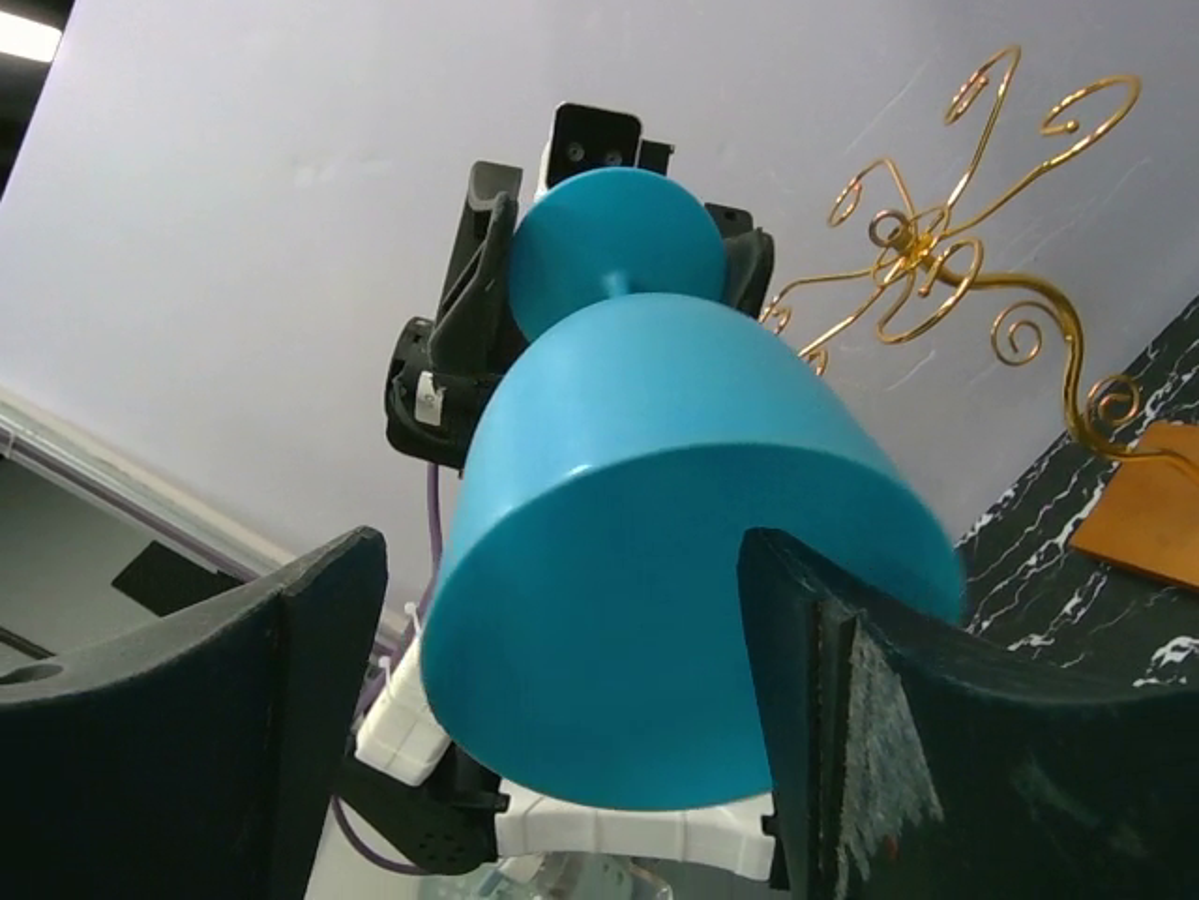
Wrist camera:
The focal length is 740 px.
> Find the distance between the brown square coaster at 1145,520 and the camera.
Estimated at 539 millimeters.
